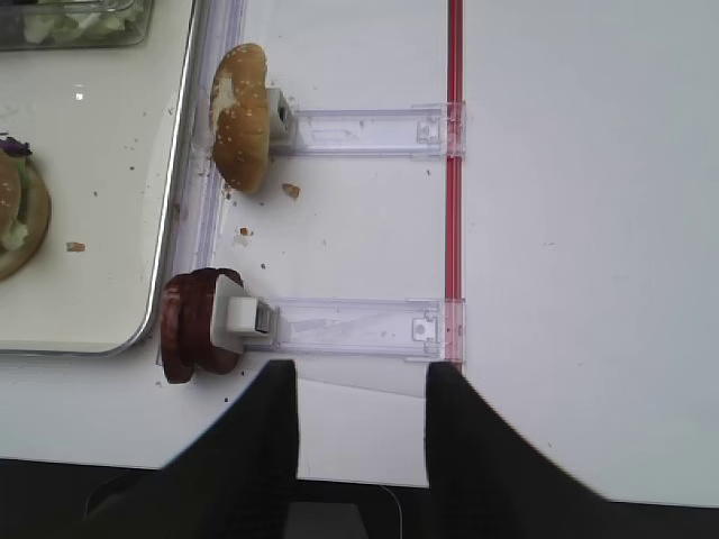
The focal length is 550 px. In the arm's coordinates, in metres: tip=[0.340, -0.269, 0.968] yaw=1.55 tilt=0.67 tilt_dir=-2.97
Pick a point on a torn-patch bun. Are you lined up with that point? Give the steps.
Torn-patch bun: at (238, 106)
Where the gripper would land if it went straight down: (412, 407)
Gap right in the image ~ -0.090 m
Gap up in the image ~ 0.162 m
Image right, in the arm's axes = (cos(yaw), sin(yaw)) = (cos(1.55), sin(1.55)) = (0.021, 1.000)
Image up, in the arm's axes = (-sin(yaw), cos(yaw)) = (-1.000, 0.021)
Move = gap right * image right + gap up * image up = -0.090 * (0.021, 1.000) + 0.162 * (-1.000, 0.021) = (-0.164, -0.087) m
Target = tip + move = (0.340, -0.269) + (-0.164, -0.087) = (0.176, -0.356) m
Length of the move = sqrt((-0.164)**2 + (-0.087)**2) = 0.186 m
Lined up (within 0.02 m)? 0.186 >= 0.02, so no
